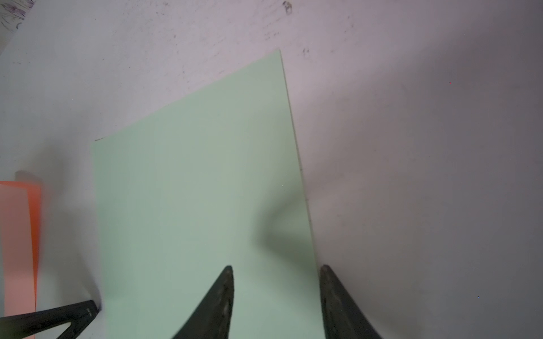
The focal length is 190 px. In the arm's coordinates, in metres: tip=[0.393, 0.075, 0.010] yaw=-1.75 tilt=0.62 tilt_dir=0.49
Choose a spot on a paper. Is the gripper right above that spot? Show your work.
Paper: at (200, 199)
Spot straight below the gripper: (281, 267)
Offset right in the image ~ -0.057 m
Offset up in the image ~ 0.031 m
Image right, in the arm's axes = (cos(yaw), sin(yaw)) = (cos(-1.75), sin(-1.75)) = (-0.178, -0.984)
Image up, in the arm's axes = (-sin(yaw), cos(yaw)) = (0.984, -0.178)
Move = offset right * image right + offset up * image up = -0.057 * (-0.178, -0.984) + 0.031 * (0.984, -0.178) = (0.041, 0.051) m
Target = tip + move = (0.393, 0.075) + (0.041, 0.051) = (0.434, 0.126) m
Distance to move = sqrt(0.041**2 + 0.051**2) = 0.065 m
Lined up (within 0.02 m)? 0.065 >= 0.02, so no
